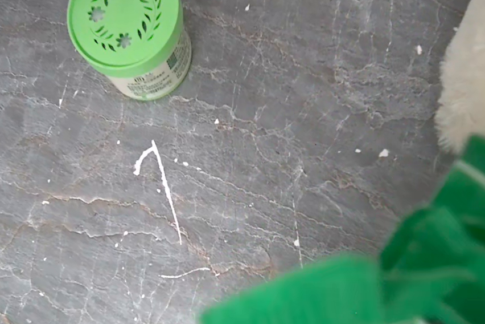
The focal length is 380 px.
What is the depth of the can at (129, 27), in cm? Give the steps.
Actual size ≈ 6.7 cm
Edge pixels: (72, 42), (182, 15)
Apparent size = √((182 − 72)² + (42 − 15)²) = 113 px
Distance from the camera = focal length × actual size ÷ apparent size = 380 × 6.7 ÷ 113 = 22.5 cm
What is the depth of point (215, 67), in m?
0.27
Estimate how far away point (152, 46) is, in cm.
21.8
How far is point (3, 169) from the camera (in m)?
0.27
